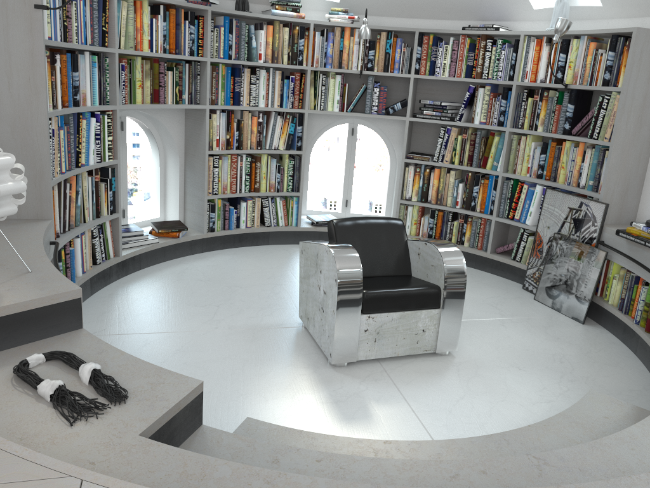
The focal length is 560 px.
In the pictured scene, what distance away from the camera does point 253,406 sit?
2.75m

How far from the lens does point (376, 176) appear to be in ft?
105

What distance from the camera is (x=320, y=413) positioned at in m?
2.74

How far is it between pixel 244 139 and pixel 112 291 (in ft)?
5.83

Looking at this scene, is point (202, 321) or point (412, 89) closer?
point (202, 321)

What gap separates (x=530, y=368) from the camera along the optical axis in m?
3.34

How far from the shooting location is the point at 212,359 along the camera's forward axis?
3169mm

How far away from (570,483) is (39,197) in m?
2.89

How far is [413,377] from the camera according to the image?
314 centimetres

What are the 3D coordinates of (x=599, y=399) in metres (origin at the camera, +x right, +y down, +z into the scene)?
(1.33, 0.83, 2.72)

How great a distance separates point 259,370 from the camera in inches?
122

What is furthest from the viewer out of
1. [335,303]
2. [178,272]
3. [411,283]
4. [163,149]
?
[163,149]

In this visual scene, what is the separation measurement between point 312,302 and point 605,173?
2.32 metres

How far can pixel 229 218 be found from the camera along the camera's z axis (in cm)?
512

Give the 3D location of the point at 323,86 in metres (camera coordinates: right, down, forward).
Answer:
(-0.01, -1.29, 5.15)

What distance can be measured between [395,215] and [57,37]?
3242 mm

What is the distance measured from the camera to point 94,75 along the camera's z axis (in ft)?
12.3

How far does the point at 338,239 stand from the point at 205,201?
178 cm

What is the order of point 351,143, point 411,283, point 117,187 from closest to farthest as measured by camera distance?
point 411,283
point 117,187
point 351,143

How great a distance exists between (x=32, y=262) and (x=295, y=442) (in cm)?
139

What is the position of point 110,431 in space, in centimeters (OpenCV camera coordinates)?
(-63, 60, 166)

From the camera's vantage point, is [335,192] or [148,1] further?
[335,192]

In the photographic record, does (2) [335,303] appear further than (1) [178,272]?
No
